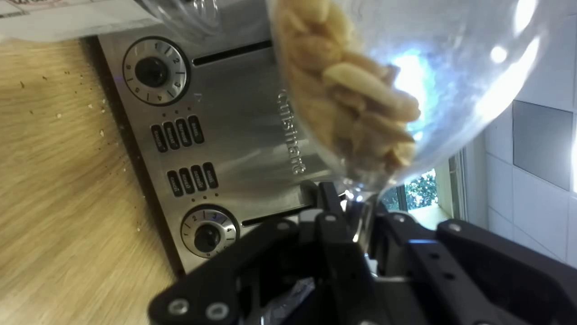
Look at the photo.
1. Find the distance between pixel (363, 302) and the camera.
7.6 centimetres
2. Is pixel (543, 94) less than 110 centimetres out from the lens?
No
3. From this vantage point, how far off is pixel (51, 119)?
20.2 centimetres
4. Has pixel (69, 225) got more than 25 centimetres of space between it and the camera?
No
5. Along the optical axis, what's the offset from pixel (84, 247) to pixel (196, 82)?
6.0 centimetres
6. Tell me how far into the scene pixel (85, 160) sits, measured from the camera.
22.5 centimetres
